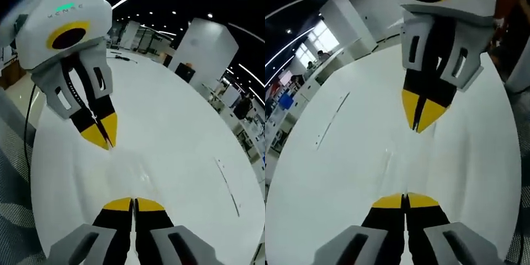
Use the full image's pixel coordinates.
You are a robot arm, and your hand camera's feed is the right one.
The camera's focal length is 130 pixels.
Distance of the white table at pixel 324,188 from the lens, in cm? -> 30.1
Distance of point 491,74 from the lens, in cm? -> 26.7
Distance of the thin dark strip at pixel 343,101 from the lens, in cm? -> 52.6
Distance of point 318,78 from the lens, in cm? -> 285.5
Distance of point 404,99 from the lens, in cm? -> 13.9
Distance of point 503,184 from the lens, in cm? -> 14.2
